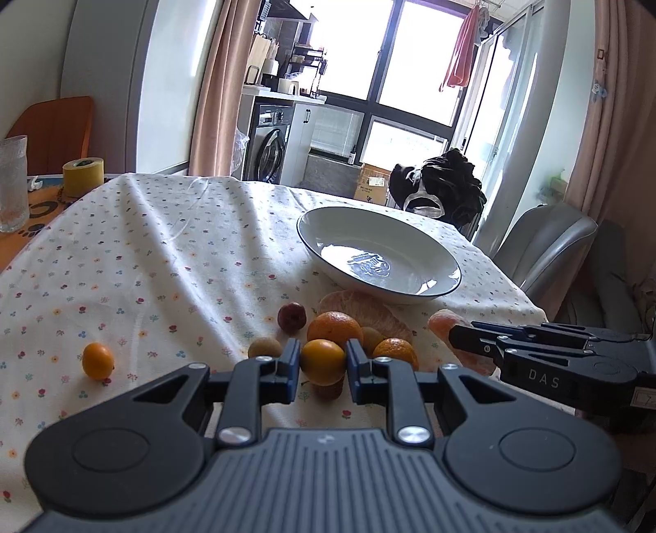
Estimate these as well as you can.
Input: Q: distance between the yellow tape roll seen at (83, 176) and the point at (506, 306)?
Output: about 0.69 m
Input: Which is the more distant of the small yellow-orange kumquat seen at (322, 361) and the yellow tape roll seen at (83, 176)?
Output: the yellow tape roll
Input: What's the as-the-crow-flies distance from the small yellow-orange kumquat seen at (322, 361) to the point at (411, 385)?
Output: about 0.05 m
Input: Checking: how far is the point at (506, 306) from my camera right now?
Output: about 0.38 m
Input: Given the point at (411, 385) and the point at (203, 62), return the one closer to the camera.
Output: the point at (411, 385)
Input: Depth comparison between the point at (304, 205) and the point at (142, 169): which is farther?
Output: the point at (142, 169)
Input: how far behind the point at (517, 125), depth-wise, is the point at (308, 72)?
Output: about 1.34 m
